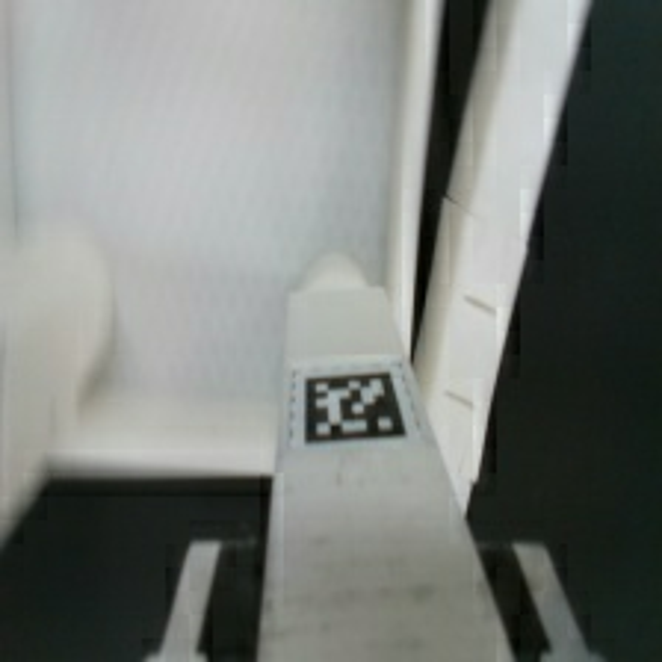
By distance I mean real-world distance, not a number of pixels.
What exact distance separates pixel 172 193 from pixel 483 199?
0.112m

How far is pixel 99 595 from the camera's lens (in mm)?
202

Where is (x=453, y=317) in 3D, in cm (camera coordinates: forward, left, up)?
(15.9, -4.0, 0.2)

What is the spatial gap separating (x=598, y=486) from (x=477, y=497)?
53mm

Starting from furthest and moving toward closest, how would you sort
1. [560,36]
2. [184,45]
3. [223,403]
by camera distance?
[223,403] → [184,45] → [560,36]

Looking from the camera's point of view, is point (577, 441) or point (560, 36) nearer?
point (560, 36)

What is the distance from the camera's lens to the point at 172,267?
0.180 meters

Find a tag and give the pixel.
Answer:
(359, 406)

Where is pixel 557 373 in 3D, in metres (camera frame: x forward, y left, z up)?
(0.195, -0.092, -0.011)

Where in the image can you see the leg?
(362, 489)

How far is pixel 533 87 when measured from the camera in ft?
0.489

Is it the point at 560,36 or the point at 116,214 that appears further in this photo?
the point at 116,214

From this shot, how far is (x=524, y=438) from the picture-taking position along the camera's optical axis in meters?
0.198

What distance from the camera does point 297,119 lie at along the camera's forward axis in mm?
173

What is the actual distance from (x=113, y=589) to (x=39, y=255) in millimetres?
84

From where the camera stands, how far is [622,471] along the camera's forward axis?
202 mm

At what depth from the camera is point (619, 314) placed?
0.192 meters

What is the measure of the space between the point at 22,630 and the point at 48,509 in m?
0.037

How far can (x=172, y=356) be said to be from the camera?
0.609 ft
